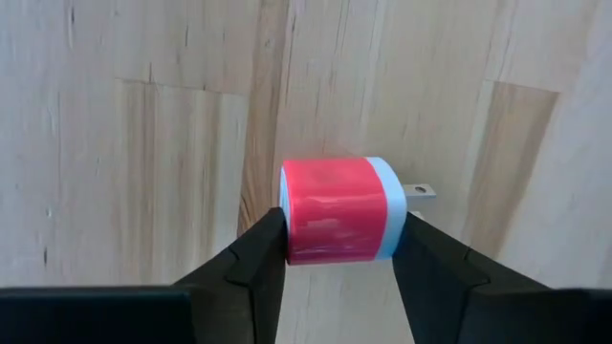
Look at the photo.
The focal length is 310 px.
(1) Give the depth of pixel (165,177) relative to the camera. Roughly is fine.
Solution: Measured from the camera, pixel (165,177) is 11 cm away.
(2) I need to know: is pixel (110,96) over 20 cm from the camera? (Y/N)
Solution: N
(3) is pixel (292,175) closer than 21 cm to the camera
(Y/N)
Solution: Y
